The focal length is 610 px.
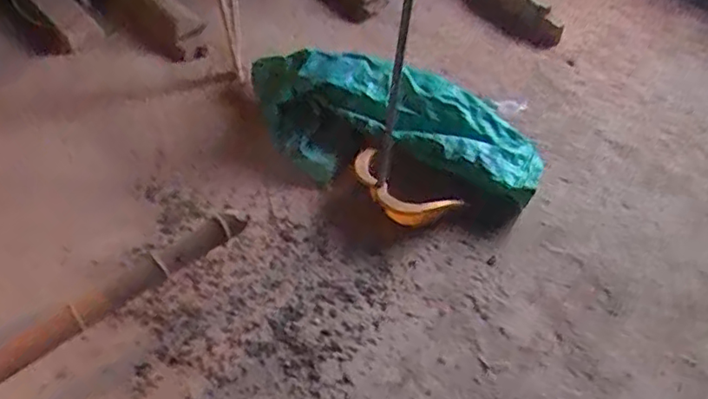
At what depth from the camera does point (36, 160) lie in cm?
155.4

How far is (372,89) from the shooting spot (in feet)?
4.690

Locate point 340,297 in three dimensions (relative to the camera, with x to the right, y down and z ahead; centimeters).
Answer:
(-2.8, 20.8, 129.7)

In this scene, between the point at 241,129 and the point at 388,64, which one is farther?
the point at 241,129

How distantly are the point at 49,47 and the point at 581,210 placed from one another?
1.530m

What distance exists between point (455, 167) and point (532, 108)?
0.411 metres

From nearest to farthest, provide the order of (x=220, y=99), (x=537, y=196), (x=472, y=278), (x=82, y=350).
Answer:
(x=82, y=350) < (x=472, y=278) < (x=537, y=196) < (x=220, y=99)

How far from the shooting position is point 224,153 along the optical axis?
61.05 inches

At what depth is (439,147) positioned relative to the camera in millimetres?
1436

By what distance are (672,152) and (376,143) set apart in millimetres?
688

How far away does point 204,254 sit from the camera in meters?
1.353

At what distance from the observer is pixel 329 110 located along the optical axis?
4.915 ft

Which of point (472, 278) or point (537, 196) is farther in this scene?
point (537, 196)

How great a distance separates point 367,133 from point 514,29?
44.4 cm

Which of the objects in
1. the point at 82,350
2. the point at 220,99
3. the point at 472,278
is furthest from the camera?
the point at 220,99

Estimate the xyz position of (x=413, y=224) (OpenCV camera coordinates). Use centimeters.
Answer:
(13.3, 5.5, 137.1)

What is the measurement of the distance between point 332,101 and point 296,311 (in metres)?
0.531

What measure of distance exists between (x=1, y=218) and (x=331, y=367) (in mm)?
861

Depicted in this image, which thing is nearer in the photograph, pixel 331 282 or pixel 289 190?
pixel 331 282

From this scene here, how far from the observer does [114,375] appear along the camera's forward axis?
1.181 meters

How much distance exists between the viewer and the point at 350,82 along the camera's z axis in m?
1.462

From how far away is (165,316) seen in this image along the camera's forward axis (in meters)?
1.257

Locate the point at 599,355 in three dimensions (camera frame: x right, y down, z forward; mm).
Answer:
(490, 310, 1221)
